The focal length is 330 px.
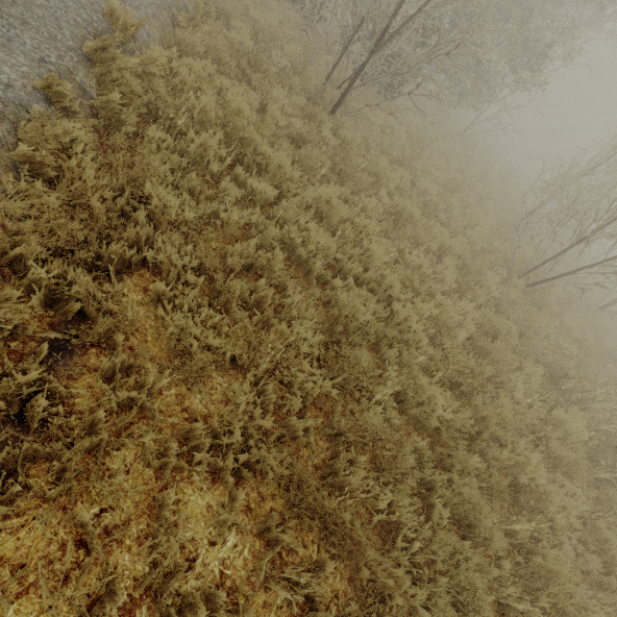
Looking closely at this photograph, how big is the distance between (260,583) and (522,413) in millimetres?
5220

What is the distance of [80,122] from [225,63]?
4.66 m

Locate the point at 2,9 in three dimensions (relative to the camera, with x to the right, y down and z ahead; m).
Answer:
(-3.33, -3.25, 3.60)

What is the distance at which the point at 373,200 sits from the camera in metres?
7.04

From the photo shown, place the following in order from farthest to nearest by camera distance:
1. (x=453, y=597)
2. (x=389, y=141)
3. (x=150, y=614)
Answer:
(x=389, y=141) → (x=453, y=597) → (x=150, y=614)

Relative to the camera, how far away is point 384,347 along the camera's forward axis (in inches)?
201

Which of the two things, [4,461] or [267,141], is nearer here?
[4,461]

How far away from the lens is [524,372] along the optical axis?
6.49 metres

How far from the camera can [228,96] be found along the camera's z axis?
5444mm

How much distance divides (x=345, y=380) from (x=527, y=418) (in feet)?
11.7

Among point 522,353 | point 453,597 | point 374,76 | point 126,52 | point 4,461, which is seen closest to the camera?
point 4,461

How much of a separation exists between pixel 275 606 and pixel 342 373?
2.16 meters

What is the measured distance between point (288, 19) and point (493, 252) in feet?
35.8

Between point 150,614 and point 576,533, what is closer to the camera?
point 150,614

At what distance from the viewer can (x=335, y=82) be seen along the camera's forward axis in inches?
392

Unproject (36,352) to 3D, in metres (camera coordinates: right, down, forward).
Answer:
(-2.00, 0.33, 2.43)

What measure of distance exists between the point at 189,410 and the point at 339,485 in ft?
5.29

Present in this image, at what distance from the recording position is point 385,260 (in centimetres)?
568

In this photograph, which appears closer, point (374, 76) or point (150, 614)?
point (150, 614)

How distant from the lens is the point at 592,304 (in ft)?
47.9

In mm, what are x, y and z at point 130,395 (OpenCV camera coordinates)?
(-1372, 671, 2561)

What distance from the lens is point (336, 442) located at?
12.0ft

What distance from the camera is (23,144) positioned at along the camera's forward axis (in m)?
2.99
